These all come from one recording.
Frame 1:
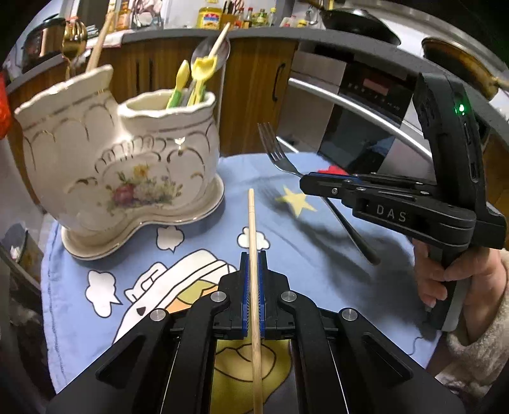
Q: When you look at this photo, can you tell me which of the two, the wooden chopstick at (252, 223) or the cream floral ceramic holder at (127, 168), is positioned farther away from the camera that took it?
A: the wooden chopstick
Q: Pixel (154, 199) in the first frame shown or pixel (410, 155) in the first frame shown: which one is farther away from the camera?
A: pixel (410, 155) in the first frame shown
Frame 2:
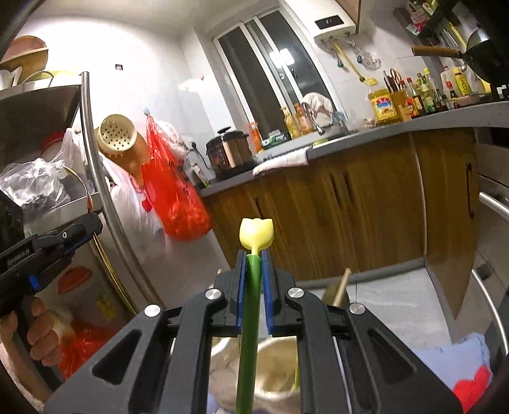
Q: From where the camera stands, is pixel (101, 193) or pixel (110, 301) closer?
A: pixel (101, 193)
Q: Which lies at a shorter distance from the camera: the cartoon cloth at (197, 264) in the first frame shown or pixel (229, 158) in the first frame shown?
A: the cartoon cloth at (197, 264) in the first frame shown
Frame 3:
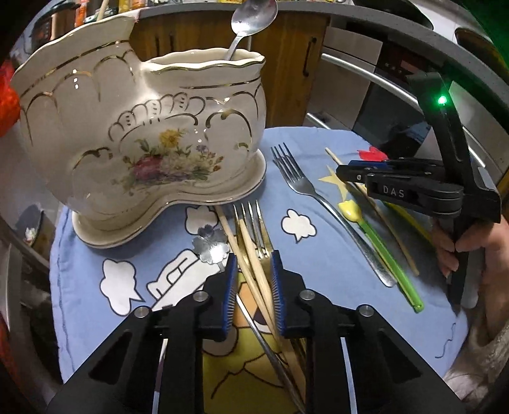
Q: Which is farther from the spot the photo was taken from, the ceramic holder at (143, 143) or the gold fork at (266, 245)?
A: the gold fork
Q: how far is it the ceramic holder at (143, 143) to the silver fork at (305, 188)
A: 15.4 centimeters
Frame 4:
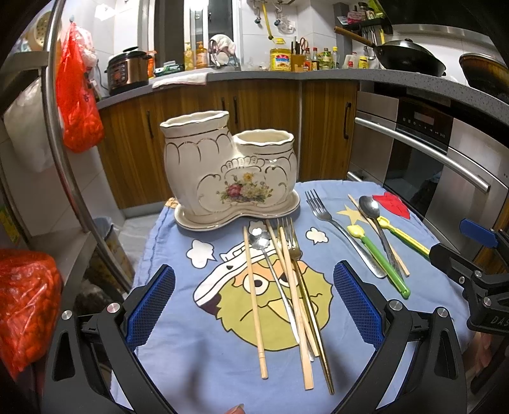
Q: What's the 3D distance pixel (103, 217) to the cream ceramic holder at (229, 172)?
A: 78.4 centimeters
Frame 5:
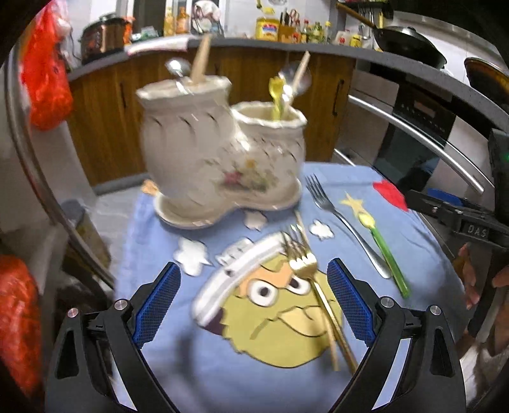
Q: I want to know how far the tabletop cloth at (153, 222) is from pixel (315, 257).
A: 19.5 centimeters
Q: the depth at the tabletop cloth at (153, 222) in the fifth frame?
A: 21.5 centimeters
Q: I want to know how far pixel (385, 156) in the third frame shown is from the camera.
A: 26.0 centimeters
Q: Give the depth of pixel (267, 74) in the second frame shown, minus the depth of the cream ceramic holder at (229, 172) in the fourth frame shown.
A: 118.9 centimeters
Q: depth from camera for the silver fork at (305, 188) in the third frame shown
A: 19.5 centimeters
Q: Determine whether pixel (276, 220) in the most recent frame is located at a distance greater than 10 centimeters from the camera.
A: yes
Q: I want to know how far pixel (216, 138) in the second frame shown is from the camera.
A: 114.5 centimeters
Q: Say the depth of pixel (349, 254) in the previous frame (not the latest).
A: 22.7 centimeters
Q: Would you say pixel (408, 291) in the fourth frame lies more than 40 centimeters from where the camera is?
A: no
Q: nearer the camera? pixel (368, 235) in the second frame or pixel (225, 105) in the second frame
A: pixel (368, 235) in the second frame
